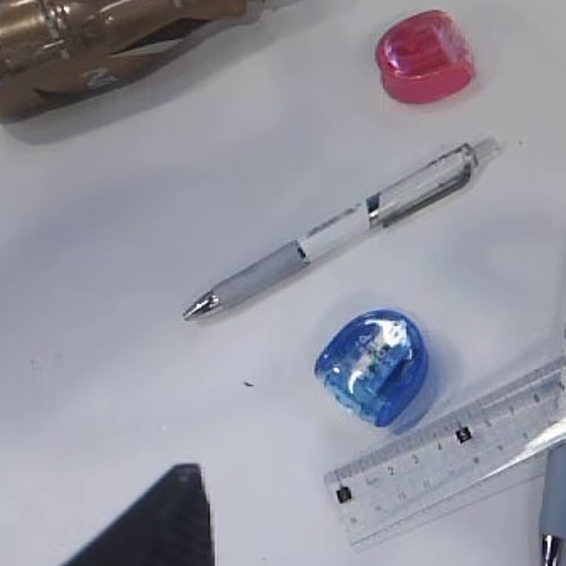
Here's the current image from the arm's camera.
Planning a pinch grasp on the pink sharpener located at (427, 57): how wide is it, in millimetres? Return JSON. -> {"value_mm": 40}
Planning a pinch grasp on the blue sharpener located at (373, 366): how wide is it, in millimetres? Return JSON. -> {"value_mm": 38}
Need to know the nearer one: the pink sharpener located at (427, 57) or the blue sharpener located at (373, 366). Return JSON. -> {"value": "blue sharpener"}
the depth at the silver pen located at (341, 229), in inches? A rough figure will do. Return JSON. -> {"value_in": 13}
